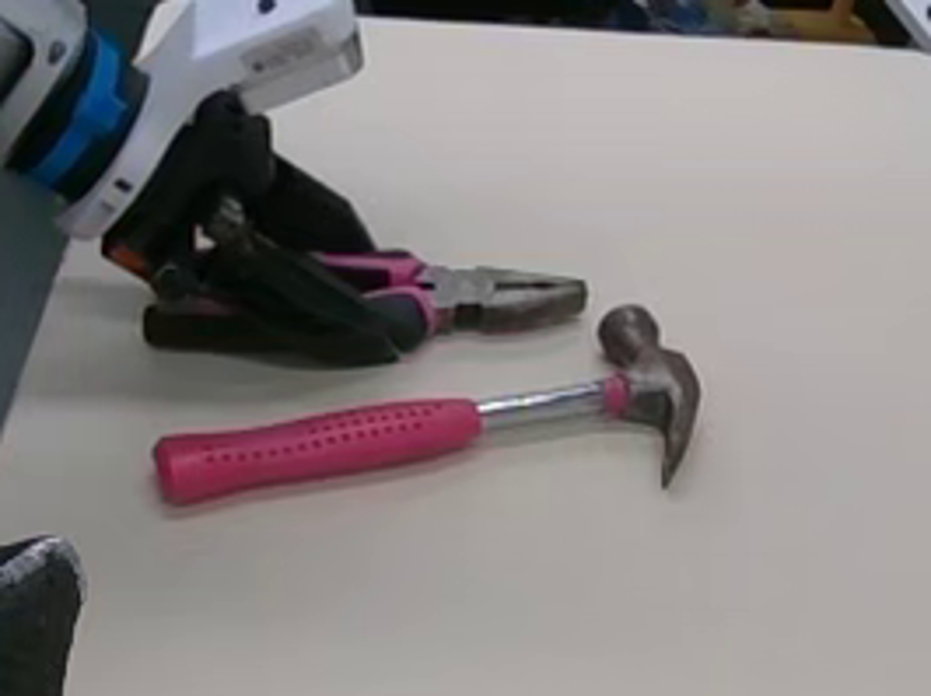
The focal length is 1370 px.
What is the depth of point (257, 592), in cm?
38.7
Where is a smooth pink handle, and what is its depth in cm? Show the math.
Pixel: (201, 466)
Edge pixels: (160, 473), (482, 425)
Size in the image = sqrt((482 - 160)^2 + (473 - 425)^2) = 326 px
Physical size ≈ 10.0 cm
Distance = focal length * physical size / size in the image = 1370 * 10.0 / 326 = 42.0 cm
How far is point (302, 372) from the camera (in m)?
0.464
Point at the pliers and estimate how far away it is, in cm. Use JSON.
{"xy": [418, 299], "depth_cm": 47.4}
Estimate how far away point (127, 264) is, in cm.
44.2
